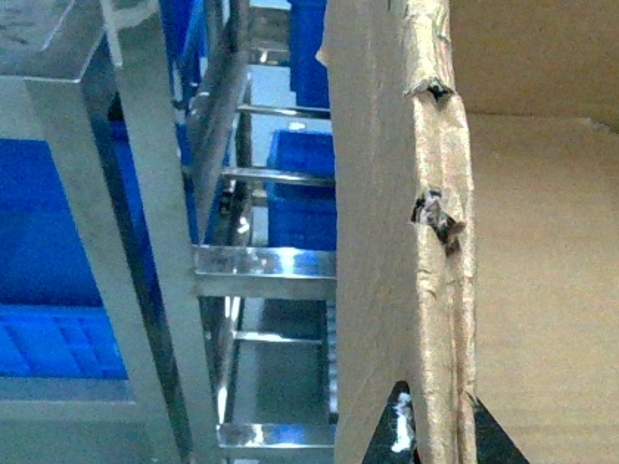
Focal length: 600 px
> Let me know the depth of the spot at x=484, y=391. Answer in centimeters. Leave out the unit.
25.9
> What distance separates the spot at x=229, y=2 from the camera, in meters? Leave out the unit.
1.133
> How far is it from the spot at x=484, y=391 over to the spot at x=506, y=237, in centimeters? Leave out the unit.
8.4
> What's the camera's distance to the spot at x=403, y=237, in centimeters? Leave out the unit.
9.5
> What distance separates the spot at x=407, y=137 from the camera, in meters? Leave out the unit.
0.098
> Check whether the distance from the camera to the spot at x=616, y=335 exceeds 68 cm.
no
